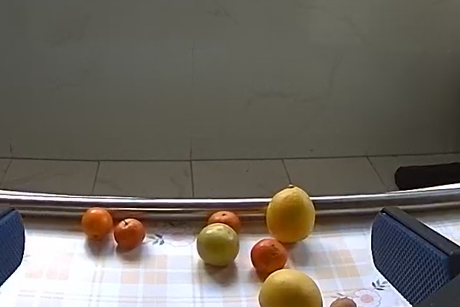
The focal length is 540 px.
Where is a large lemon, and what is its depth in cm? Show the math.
Location: (292, 210)
Edges: (267, 227), (313, 204)
Size in pixels = √((313 - 267)² + (227 - 204)²) = 51 px
Real size ≈ 5.8 cm
Depth = focal length · real size / size in pixels = 540 · 5.8 / 51 = 61.4 cm
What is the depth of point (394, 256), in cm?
12.1
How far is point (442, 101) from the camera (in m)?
1.71
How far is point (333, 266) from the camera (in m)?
0.57
